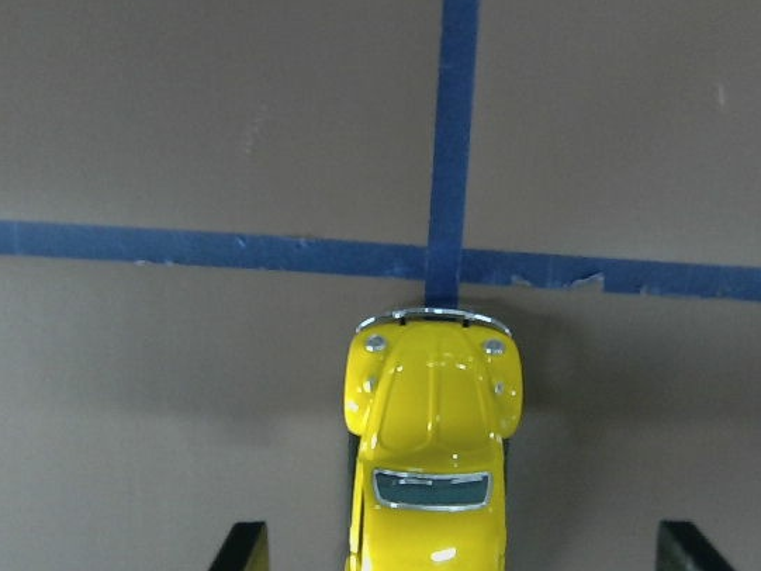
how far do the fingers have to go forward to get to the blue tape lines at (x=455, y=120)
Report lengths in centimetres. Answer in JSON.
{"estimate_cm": 3.2}

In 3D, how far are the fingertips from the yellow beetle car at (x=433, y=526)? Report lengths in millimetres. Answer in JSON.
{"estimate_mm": 7}

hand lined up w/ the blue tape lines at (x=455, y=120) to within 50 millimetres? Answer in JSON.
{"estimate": false}

